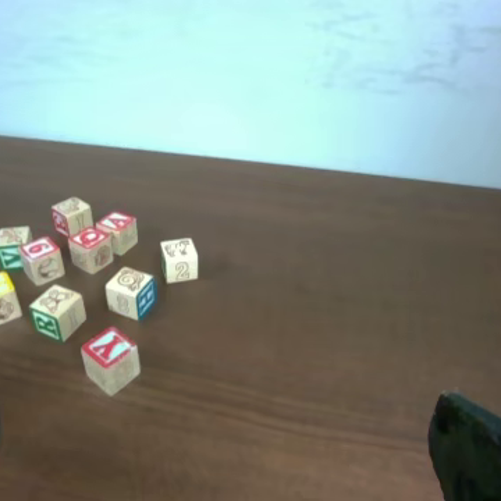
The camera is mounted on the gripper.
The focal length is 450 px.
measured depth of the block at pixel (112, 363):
31.5 centimetres
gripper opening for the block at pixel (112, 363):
4.2 centimetres
